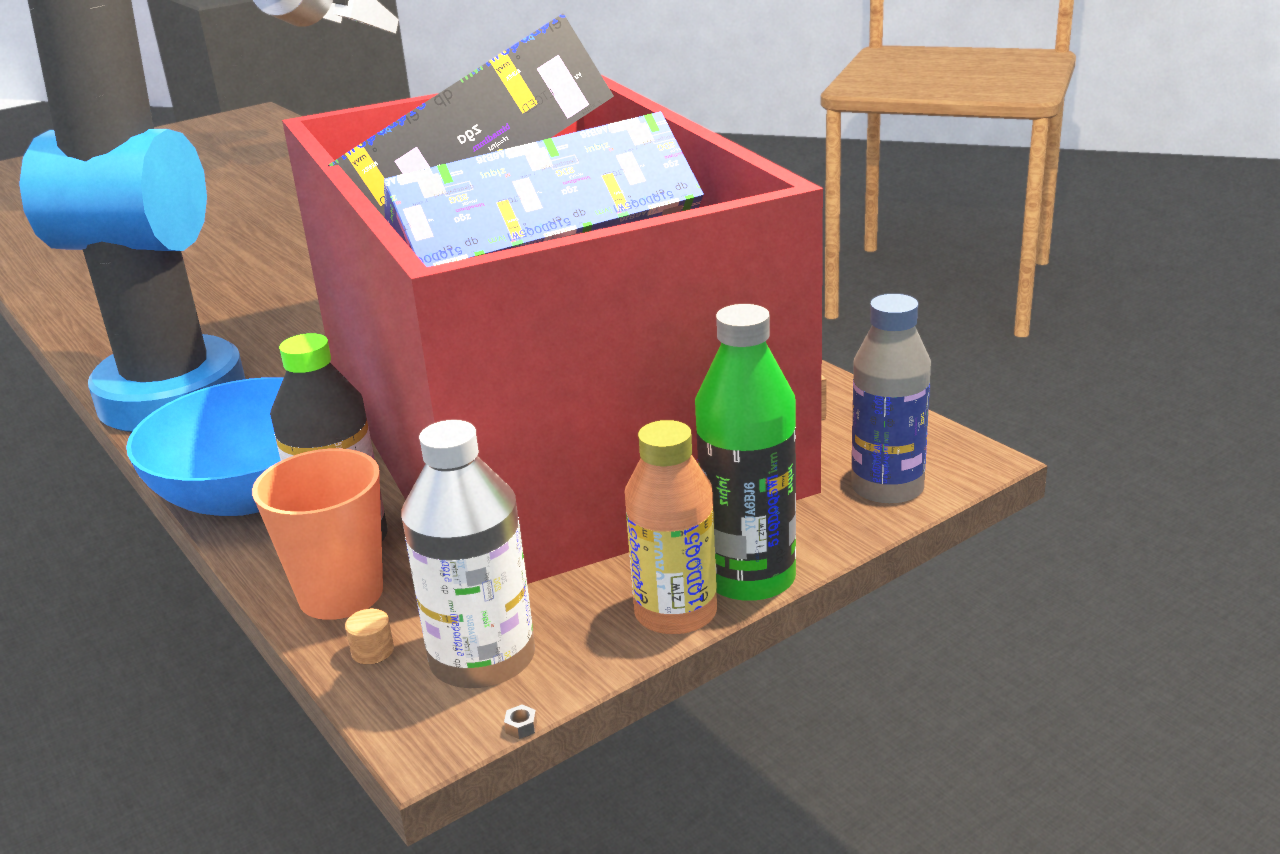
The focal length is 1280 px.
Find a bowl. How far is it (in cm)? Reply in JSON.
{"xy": [209, 446], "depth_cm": 97.0}
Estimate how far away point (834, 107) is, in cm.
241.9
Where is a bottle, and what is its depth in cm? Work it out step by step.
Position in the image: (749, 458)
Edges: (741, 304), (751, 600)
Size in the image = sqrt((751 - 741)^2 + (600 - 304)^2) = 296 px
Physical size ≈ 18.5 cm
Distance from the camera = focal length * physical size / size in the image = 1280 * 18.5 / 296 = 80.0 cm
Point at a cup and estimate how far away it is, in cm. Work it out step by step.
Position in the image: (328, 538)
Edges: (278, 554), (380, 510)
Size in the image = sqrt((380 - 278)^2 + (554 - 510)^2) = 111 px
Physical size ≈ 6.6 cm
Distance from the camera = focal length * physical size / size in the image = 1280 * 6.6 / 111 = 76.1 cm
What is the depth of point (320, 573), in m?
0.776
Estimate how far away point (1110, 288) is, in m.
2.682
